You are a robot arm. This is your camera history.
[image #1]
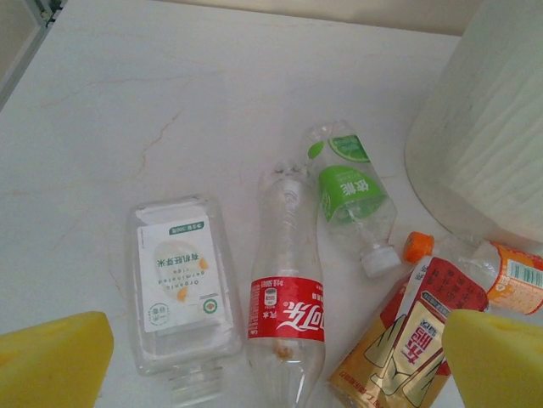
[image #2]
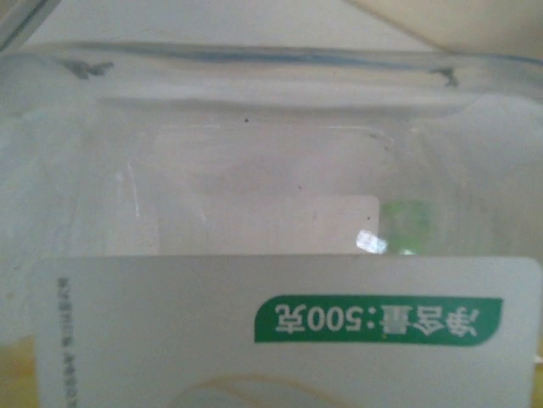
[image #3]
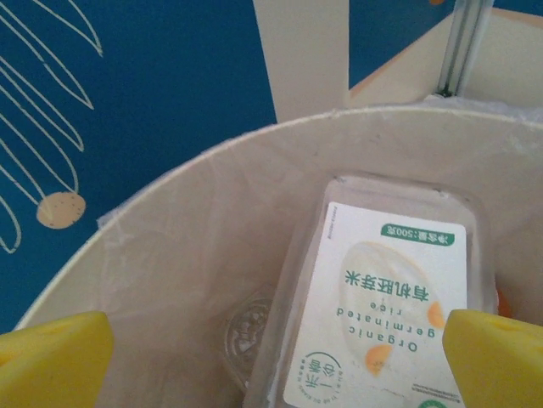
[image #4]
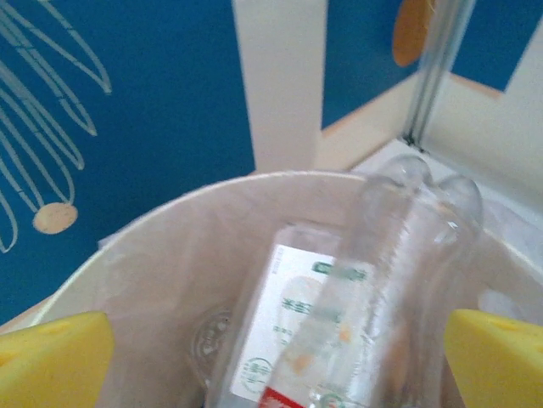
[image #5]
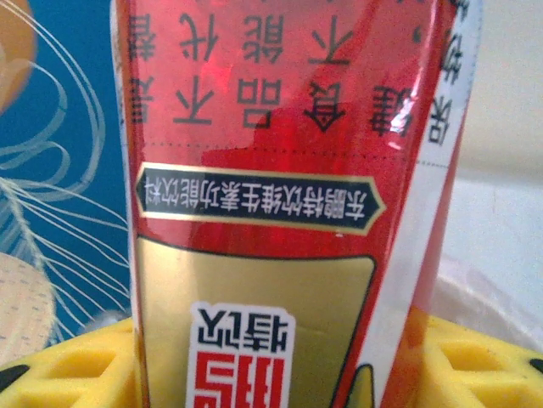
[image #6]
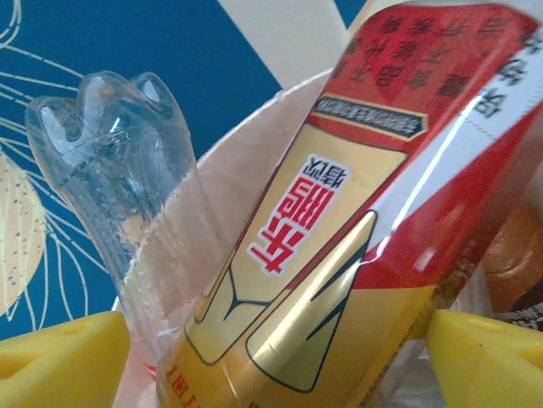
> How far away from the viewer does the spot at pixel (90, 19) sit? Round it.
25 centimeters or so.
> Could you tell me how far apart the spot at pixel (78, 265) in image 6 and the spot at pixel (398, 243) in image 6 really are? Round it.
They're about 32 centimeters apart.
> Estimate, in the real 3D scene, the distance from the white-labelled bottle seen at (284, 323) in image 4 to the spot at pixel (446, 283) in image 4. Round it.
Just about 9 centimeters.
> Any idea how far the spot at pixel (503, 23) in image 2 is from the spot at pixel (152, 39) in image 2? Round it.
It's about 42 centimeters.
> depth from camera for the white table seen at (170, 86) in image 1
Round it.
It's roughly 43 centimeters from the lens.
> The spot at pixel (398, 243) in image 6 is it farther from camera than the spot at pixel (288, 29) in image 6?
no
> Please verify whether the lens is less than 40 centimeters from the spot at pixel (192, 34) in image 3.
yes
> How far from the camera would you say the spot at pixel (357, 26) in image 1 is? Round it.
Its depth is about 52 centimeters.
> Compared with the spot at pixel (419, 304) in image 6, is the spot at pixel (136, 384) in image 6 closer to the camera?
no
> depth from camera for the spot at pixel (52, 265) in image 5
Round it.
31 centimeters or so.
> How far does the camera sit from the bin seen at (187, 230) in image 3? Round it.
The depth is 16 centimeters.
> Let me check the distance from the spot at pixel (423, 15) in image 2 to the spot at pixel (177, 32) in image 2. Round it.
Around 32 centimeters, point to point.
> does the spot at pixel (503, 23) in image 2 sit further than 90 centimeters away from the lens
no
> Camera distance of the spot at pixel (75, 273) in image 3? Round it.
12 centimeters.
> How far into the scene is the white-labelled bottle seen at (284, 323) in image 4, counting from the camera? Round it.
Close to 18 centimeters.
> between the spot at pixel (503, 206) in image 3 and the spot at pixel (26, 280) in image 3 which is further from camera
The spot at pixel (26, 280) in image 3.
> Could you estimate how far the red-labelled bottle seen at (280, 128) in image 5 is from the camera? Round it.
Maybe 5 centimeters.
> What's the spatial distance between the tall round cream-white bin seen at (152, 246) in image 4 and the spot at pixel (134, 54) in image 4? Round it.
~17 centimeters
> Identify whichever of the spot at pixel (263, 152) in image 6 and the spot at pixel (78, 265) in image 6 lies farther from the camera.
The spot at pixel (78, 265) in image 6 is further away.
